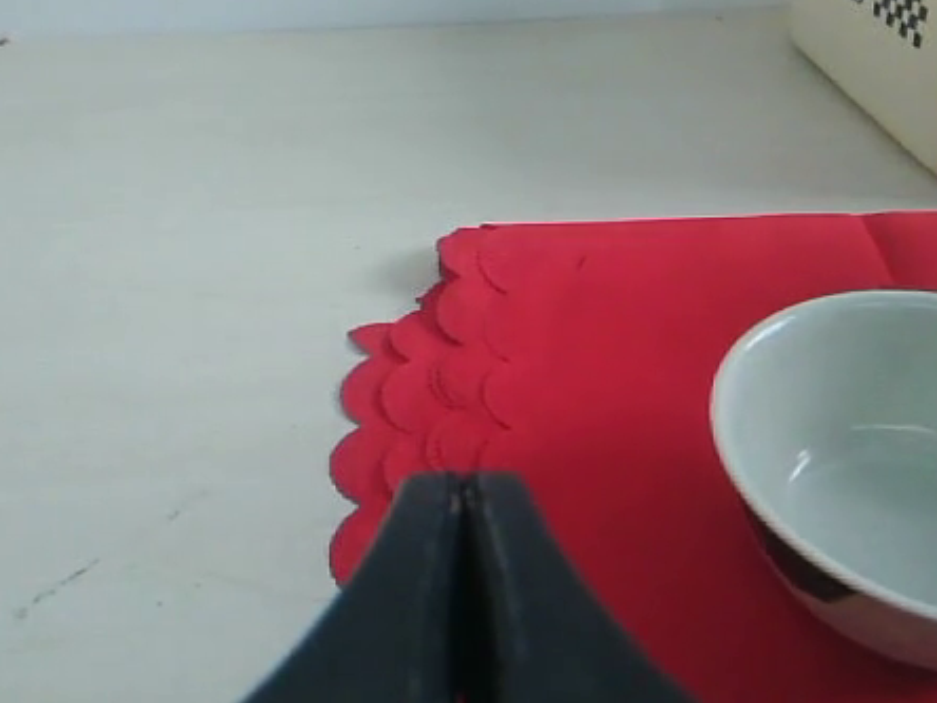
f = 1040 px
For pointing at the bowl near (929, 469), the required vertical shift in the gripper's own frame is down.
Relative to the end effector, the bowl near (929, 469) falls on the right.
